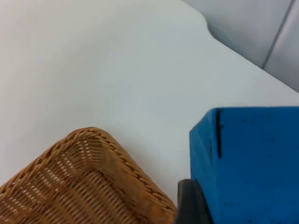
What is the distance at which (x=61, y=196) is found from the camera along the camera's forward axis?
391 mm

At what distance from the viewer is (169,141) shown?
1.407 feet

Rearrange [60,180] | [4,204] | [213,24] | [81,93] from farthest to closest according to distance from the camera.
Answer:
[213,24] > [81,93] > [60,180] > [4,204]

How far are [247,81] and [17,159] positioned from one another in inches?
14.09

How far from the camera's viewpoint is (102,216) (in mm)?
377

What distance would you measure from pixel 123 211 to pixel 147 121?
0.134 m

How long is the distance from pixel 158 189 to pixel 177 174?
0.246ft

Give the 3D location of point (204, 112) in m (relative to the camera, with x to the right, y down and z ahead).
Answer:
(0.082, 0.000, 0.449)

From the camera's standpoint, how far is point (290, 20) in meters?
0.414

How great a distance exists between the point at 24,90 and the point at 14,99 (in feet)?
0.067

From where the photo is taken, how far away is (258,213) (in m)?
0.084

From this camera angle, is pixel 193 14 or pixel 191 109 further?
pixel 193 14

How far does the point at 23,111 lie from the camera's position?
46.4 cm

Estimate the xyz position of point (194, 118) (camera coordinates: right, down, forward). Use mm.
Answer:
(67, 9, 444)

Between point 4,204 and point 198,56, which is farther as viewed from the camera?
point 198,56

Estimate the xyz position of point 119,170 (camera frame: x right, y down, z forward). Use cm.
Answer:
(-3.7, 7.2, 36.8)

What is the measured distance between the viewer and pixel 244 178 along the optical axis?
0.279 ft

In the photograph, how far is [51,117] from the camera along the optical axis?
457 mm

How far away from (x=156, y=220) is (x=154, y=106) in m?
0.171

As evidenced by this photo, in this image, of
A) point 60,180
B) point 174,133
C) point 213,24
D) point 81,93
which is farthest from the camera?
point 213,24

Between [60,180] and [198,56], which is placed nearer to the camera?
[60,180]

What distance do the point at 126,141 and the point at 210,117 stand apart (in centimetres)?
34.8

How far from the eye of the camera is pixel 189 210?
89 mm
